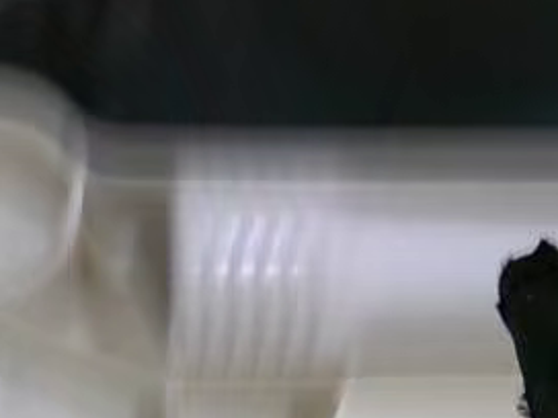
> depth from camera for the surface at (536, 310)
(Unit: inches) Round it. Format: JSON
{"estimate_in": 4}
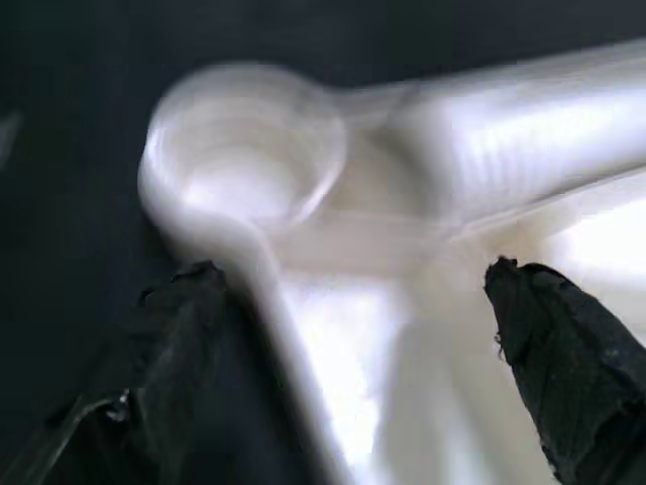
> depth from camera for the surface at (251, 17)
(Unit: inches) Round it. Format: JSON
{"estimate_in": 7}
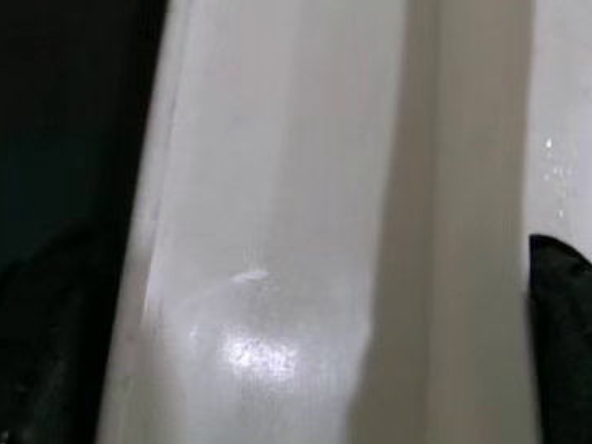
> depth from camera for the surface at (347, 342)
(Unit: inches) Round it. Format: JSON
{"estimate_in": 4}
